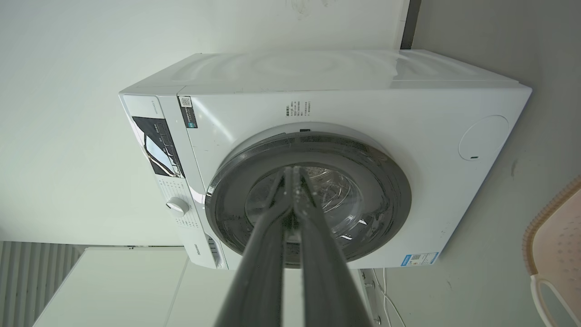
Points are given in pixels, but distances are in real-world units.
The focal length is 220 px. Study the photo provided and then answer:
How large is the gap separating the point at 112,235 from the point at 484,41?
221.3cm

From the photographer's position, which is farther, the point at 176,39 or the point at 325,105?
the point at 176,39

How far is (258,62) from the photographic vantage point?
0.660 meters

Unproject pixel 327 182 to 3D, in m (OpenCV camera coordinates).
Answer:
(0.102, 0.058, 0.604)

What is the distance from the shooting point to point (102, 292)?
1332 millimetres

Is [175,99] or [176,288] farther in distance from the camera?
[176,288]

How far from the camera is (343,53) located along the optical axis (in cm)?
81.8

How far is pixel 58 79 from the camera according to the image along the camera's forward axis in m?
0.971

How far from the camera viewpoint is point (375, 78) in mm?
493

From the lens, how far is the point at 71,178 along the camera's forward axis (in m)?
1.272

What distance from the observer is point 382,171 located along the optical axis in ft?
1.546

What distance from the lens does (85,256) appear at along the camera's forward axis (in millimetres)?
1546

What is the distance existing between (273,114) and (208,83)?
15.5 centimetres

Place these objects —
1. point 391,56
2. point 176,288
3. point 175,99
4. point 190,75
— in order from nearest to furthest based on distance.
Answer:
point 175,99, point 190,75, point 391,56, point 176,288

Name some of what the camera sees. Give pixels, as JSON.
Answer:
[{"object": "laundry basket", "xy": [555, 240]}]

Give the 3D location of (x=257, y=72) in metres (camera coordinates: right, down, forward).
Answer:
(-0.078, -0.217, 0.554)

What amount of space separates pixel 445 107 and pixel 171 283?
1634 millimetres

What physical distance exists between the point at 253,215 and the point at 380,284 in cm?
110.4
